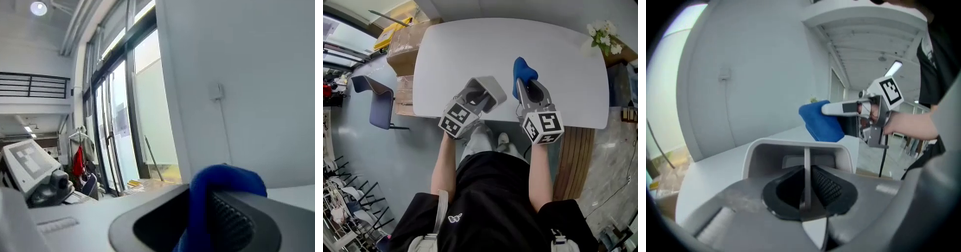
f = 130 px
Of the spot at (x=93, y=22) and the spot at (x=153, y=184), the one farther from the camera is the spot at (x=93, y=22).
In the comparison between the spot at (x=275, y=73) and the spot at (x=195, y=48), the closer to the camera is the spot at (x=275, y=73).
The spot at (x=275, y=73) and the spot at (x=108, y=177) are 316.6 centimeters apart.
From the spot at (x=253, y=86) to the spot at (x=93, y=22) it is 443.8 centimeters.
Between the spot at (x=114, y=46) and the spot at (x=253, y=86), the object deeper in the scene is the spot at (x=114, y=46).
The spot at (x=108, y=177) lies at roughly 280.8 centimeters from the camera.
